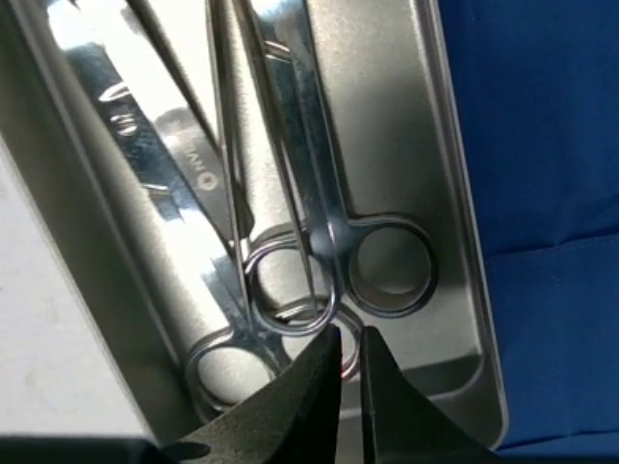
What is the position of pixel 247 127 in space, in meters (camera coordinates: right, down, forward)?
(-0.014, -0.025, 0.152)

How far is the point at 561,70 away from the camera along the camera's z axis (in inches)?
5.57

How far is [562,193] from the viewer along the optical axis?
15.3 cm

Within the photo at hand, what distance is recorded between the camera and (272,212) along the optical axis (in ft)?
0.524

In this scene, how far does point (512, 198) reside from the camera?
154 mm

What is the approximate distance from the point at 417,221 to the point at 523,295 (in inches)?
1.48

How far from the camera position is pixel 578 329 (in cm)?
16.7

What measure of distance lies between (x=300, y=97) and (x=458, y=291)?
6.6 cm

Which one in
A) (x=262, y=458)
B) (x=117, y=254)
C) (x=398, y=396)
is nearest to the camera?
(x=262, y=458)

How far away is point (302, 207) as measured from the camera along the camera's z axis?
0.158 metres

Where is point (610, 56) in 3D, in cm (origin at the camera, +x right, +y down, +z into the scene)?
(7.0, -4.1, 13.9)

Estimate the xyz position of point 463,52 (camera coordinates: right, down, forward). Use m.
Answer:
(0.036, -0.041, 0.142)

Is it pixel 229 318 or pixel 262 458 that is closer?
pixel 262 458

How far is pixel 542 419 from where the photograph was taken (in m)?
0.180

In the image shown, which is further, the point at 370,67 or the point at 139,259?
the point at 139,259

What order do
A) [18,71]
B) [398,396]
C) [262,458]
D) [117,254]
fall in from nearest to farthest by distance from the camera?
[262,458] < [398,396] < [18,71] < [117,254]

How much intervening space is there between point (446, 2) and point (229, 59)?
1.99 inches

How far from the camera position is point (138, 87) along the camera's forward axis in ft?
0.486

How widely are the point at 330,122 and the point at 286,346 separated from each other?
0.211ft

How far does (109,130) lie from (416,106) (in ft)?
0.237

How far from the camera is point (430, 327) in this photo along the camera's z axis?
0.169 metres

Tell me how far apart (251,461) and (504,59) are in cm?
11.1

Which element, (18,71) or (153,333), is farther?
(153,333)
